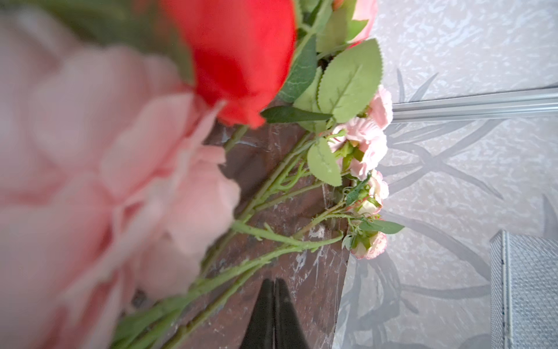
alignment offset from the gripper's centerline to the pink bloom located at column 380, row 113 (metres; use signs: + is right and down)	(+0.14, -0.04)
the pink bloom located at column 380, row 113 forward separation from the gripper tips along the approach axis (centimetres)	18
